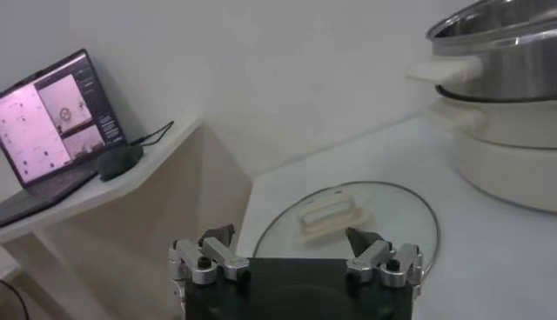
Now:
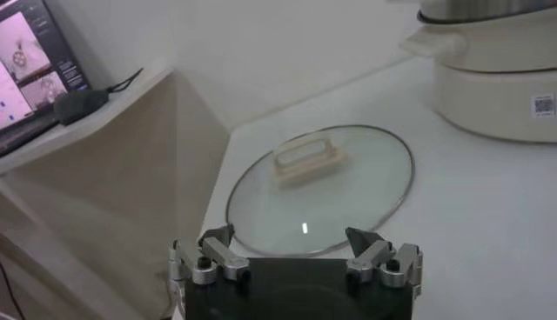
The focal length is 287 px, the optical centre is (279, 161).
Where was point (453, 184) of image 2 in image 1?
[481, 254]
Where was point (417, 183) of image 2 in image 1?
[443, 249]
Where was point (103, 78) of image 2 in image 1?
[136, 129]
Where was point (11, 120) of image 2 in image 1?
[52, 167]
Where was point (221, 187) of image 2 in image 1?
[246, 240]
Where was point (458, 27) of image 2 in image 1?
[477, 105]
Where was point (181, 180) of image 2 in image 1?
[203, 224]
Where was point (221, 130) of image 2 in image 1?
[244, 177]
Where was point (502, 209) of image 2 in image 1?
[536, 286]
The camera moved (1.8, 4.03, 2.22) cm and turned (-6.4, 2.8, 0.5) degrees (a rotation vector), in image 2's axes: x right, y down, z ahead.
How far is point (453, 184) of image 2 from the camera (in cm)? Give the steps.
Match in image 1: (481, 254)
Lens distortion: small
With the camera's turn undone = (481, 254) rotated by (6.4, -2.8, -0.5) degrees = (456, 216)
Disparity in y = 216 - 184 = 32 px
Pixels from centre = 216 - 161 = 55 px
Depth = (focal length * move down - pixels from centre * move ahead) / disparity = (287 * 4.03 - 55 * 2.22) / 32 = (1156.61 - 122.1) / 32 = 1034.51 / 32 = 32.3 cm
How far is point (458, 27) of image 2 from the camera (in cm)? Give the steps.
Match in image 1: (477, 105)
Lens distortion: small
With the camera's turn undone = (477, 105) rotated by (6.4, -2.8, -0.5) degrees = (462, 72)
Disparity in y = 72 - 27 = 45 px
Pixels from centre = 72 - 161 = -89 px
Depth = (focal length * move down - pixels from centre * move ahead) / disparity = (287 * 4.03 - (-89) * 2.22) / 45 = (1156.61 - (-197.58)) / 45 = 1354.19 / 45 = 30.1 cm
